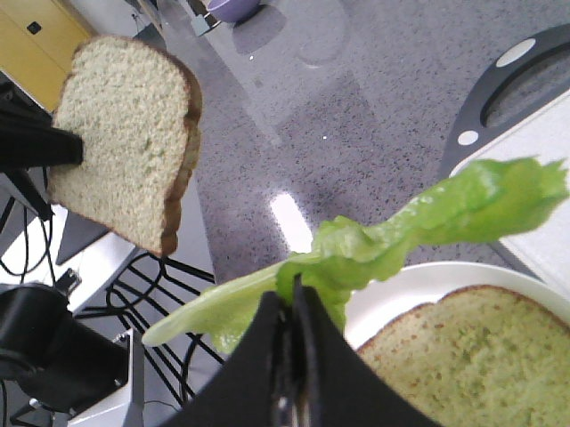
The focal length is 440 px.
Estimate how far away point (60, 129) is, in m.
0.309
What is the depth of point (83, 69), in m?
0.298
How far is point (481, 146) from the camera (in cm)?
33.5
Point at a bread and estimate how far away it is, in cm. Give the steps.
Position in the image: (131, 100)
Opposite edges: (105, 224), (147, 46)
Size in pixels = √((147 - 105)² + (224 - 46)²) = 183 px
True size ≈ 12.7 cm
Depth = focal length · true size / size in pixels = 440 · 12.7 / 183 = 30.5 cm
